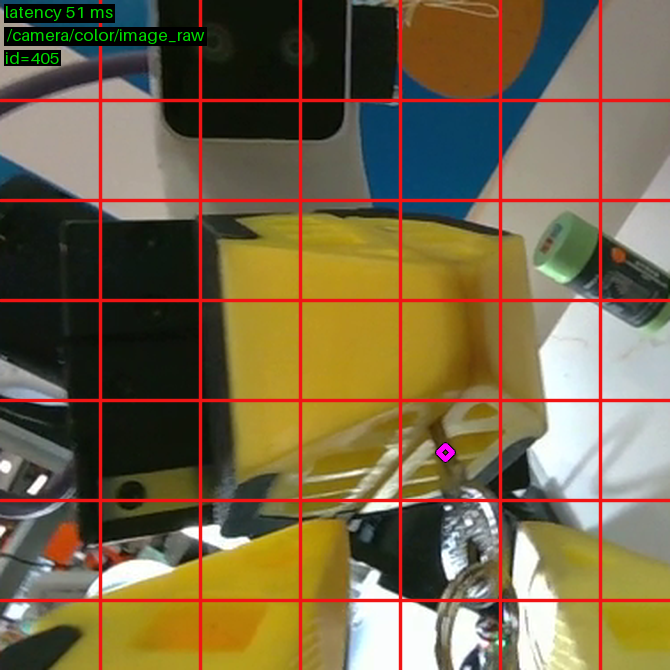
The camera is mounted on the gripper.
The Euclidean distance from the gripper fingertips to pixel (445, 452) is 1.4 cm.
